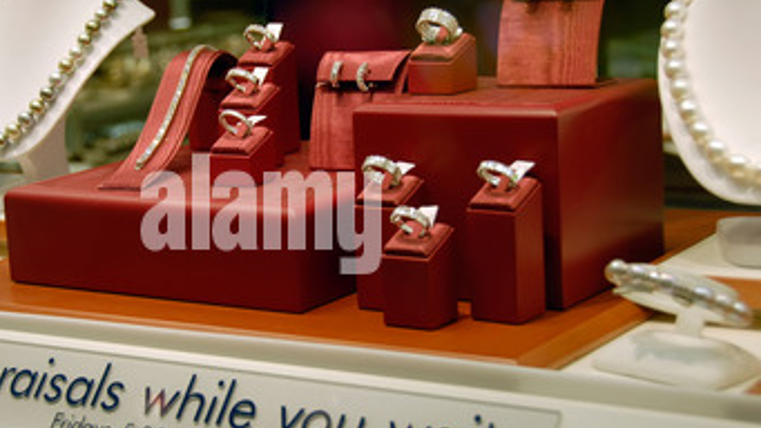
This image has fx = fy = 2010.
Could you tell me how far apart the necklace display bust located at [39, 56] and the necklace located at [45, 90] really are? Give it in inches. 1.4 in
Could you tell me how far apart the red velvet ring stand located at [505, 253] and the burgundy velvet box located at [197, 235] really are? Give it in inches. 6.9 in
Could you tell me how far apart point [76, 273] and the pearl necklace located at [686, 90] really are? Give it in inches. 13.8 in
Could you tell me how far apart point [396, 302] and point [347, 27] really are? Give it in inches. 12.1 in
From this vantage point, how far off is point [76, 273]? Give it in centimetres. 113.0 cm
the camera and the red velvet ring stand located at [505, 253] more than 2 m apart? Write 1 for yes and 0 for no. 0
